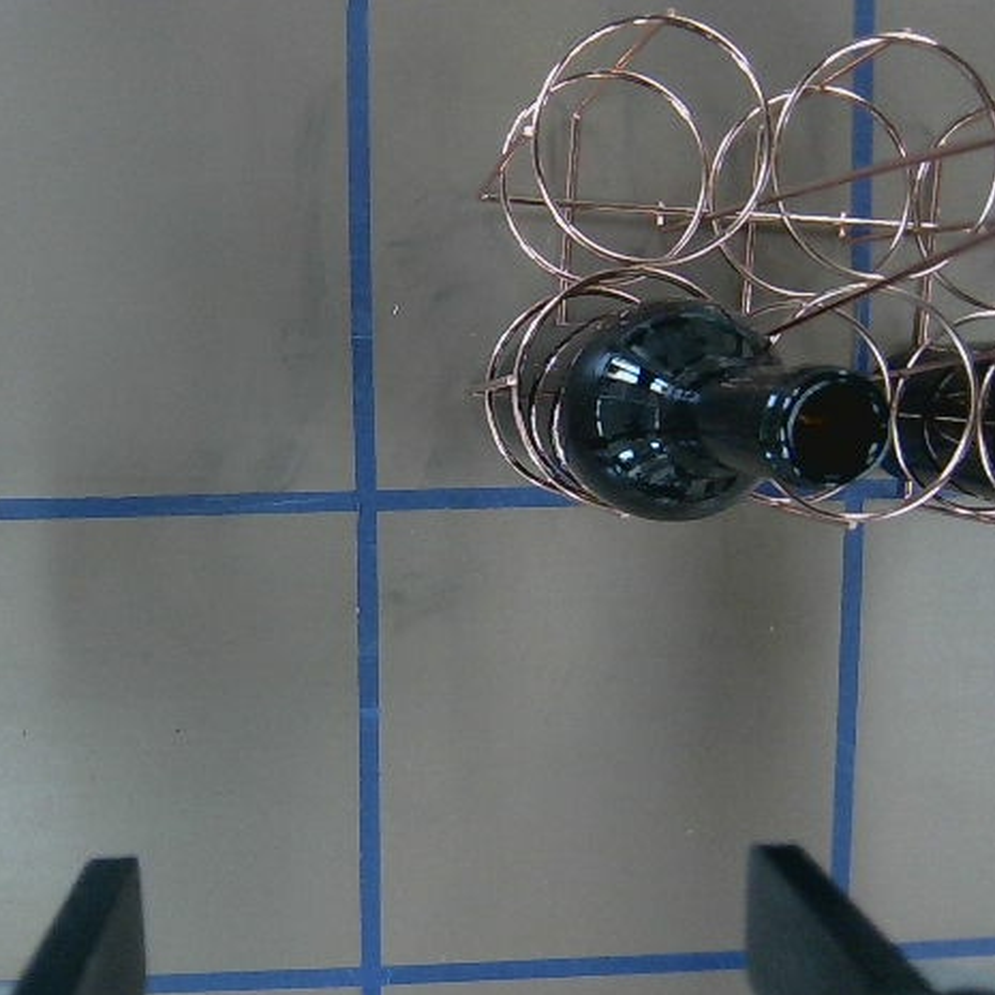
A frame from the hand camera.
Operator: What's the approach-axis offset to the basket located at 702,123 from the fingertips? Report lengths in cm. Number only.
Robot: 32.2
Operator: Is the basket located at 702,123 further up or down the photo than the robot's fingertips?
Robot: up
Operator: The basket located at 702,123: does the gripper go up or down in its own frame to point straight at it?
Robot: up
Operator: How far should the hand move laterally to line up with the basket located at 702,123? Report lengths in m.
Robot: right by 0.145
